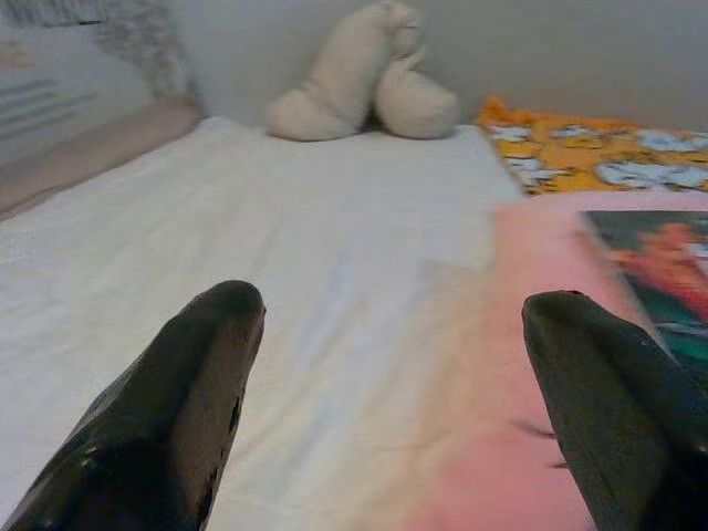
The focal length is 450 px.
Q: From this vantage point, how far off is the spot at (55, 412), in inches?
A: Approximately 13.3 inches.
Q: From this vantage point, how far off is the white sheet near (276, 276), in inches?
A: Approximately 20.5 inches.
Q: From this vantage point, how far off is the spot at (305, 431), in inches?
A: Approximately 12.7 inches.
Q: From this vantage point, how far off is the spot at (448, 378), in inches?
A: Approximately 14.3 inches.
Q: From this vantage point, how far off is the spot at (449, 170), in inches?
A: Approximately 33.6 inches.
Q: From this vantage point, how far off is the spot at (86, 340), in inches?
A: Approximately 16.4 inches.
